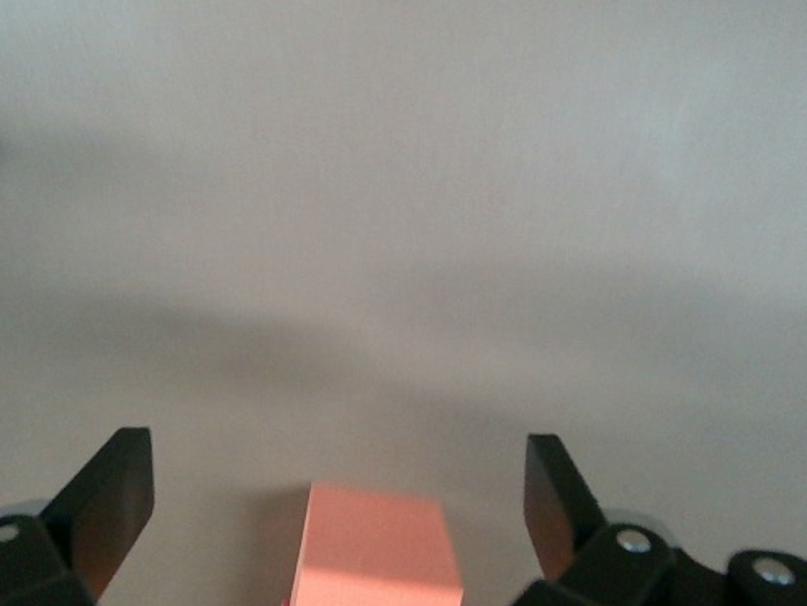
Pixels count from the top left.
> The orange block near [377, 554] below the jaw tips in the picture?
yes
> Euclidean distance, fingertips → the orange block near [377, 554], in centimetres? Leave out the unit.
10.0
